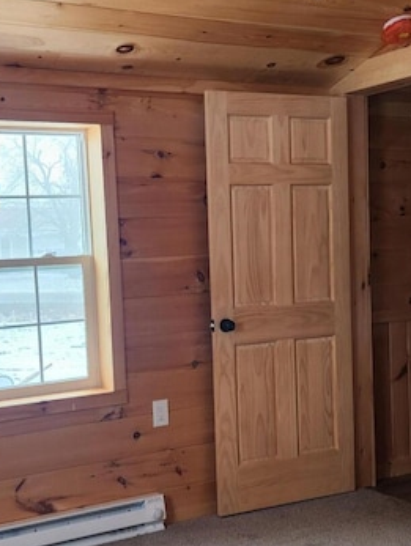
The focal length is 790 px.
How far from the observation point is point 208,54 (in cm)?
365

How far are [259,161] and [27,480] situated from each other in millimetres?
1819

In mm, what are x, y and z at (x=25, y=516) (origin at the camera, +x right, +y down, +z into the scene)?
(-780, 1061, 3404)

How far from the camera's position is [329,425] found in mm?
4039

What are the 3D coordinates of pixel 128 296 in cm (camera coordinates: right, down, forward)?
(-36, 11, 367)

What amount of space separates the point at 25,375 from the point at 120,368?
43 centimetres

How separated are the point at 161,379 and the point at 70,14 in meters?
1.68

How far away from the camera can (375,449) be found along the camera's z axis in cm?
438

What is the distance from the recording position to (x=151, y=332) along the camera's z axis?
12.3ft

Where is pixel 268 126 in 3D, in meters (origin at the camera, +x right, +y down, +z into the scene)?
(0.30, -0.70, 3.86)

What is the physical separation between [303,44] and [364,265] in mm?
1170

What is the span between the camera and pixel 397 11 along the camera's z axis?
358 cm

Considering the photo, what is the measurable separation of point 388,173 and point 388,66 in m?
0.77

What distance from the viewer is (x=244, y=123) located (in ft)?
12.5

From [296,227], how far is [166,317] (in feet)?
2.59

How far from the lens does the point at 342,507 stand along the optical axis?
12.7ft

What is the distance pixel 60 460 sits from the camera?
349cm

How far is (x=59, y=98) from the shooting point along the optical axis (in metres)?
3.48
